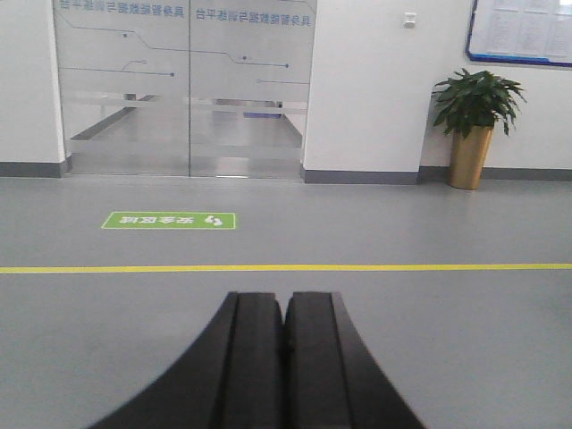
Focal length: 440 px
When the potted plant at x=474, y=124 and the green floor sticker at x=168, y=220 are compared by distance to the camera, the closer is the green floor sticker.
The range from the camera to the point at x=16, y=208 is 2.69 meters.
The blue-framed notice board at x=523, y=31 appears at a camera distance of 3.63 meters.
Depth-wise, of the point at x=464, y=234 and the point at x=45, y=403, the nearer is the point at x=45, y=403.
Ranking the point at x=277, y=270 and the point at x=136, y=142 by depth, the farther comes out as the point at x=136, y=142.
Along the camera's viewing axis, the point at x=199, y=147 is 3.43 meters out.
